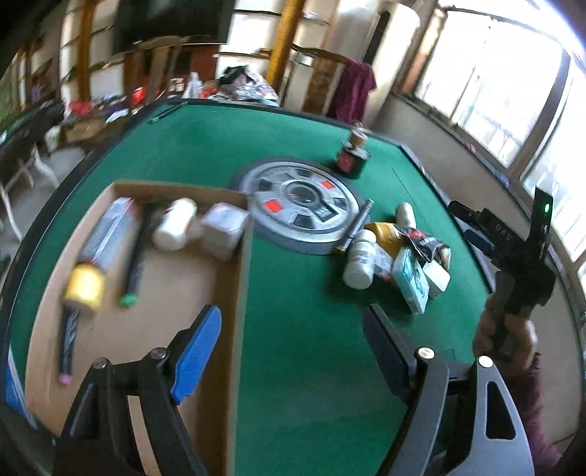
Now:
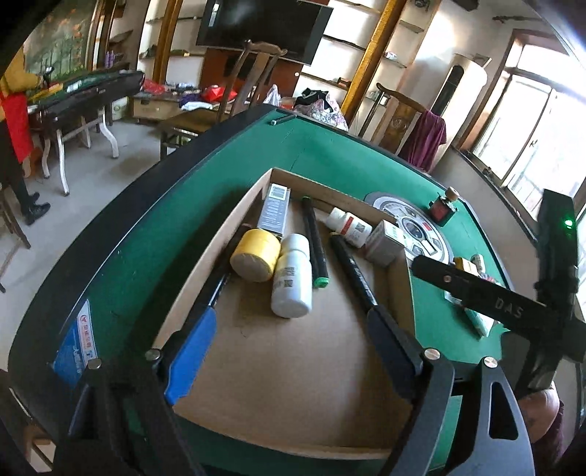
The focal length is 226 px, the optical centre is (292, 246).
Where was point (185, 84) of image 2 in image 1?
[111, 94]
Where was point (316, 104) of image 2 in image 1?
[238, 80]
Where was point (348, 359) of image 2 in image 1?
hidden
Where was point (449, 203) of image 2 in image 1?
[357, 151]
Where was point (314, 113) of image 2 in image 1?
[238, 89]
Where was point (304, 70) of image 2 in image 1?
[223, 49]
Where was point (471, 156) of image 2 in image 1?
[414, 98]
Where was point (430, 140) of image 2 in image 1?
[357, 89]
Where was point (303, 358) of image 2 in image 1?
hidden
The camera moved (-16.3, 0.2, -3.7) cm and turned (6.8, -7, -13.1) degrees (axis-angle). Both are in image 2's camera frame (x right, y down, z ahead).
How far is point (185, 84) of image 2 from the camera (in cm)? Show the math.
In image 1: (111, 94)
Lens distortion: too large to triangulate
Depth by eye ≈ 186.2 cm
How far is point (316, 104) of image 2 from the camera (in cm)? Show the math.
In image 1: (238, 80)
Lens distortion: too large to triangulate
Depth by eye ≈ 161.0 cm
